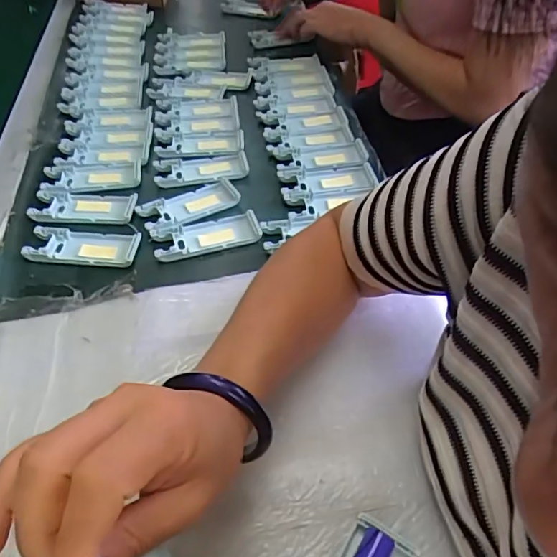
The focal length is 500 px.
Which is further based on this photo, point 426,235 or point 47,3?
point 47,3

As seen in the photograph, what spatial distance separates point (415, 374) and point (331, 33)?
21.71 inches

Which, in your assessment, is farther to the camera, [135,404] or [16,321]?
[16,321]

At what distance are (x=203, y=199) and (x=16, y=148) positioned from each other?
0.247m

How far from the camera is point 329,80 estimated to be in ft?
2.272

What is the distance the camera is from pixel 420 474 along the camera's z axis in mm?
332

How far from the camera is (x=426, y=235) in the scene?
0.975ft

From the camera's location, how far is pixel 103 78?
2.330 ft

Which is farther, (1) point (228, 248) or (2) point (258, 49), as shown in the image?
(2) point (258, 49)

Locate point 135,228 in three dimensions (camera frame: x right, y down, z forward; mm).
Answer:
(-146, -51, 508)

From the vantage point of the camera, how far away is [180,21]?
33.24 inches

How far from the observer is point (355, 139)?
1.956 feet

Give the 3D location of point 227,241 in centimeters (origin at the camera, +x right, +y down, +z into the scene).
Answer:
(-5.1, -3.6, 49.2)

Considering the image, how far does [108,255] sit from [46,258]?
0.057m

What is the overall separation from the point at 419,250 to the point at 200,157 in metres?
0.359

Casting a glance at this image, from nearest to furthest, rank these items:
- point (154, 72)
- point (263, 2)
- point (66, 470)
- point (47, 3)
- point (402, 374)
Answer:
point (66, 470), point (402, 374), point (154, 72), point (263, 2), point (47, 3)

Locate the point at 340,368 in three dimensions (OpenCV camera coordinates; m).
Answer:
(0.048, 0.069, 0.382)

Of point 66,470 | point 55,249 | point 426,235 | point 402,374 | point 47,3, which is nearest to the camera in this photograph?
point 66,470

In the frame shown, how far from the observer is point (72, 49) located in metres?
0.749

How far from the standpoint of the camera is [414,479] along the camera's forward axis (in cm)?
33.0

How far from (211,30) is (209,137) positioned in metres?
0.339

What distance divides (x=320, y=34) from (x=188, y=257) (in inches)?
17.88

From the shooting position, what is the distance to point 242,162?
56.7 centimetres
